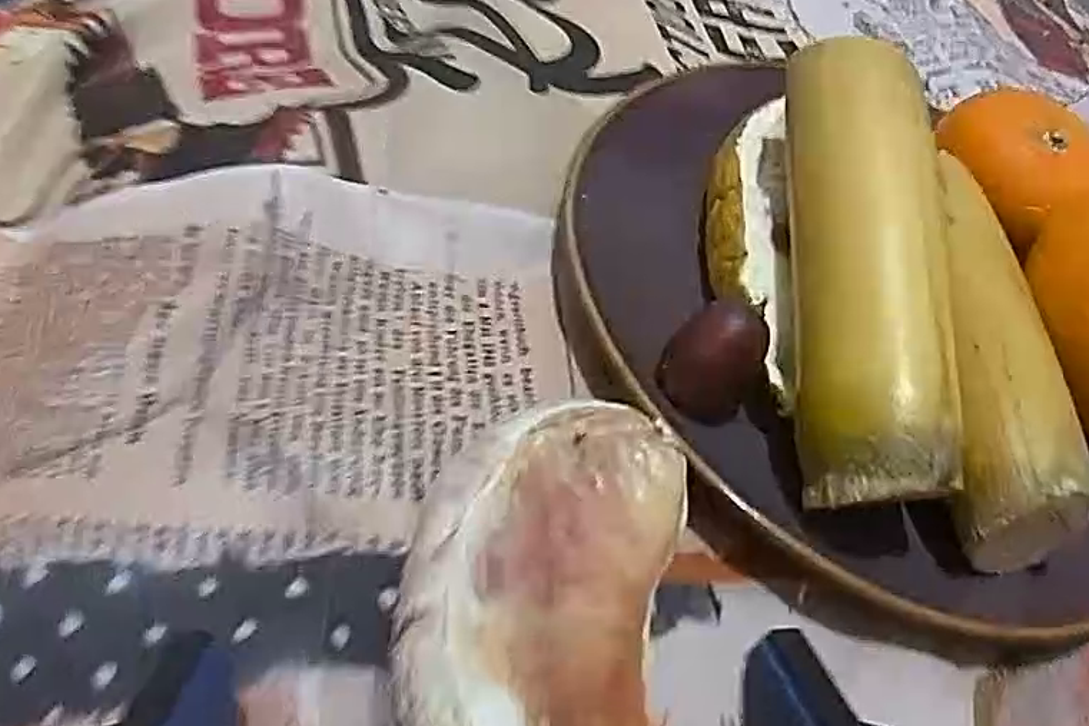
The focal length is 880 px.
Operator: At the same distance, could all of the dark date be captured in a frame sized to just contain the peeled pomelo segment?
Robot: yes
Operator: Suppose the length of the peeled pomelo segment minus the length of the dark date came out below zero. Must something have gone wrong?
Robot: yes
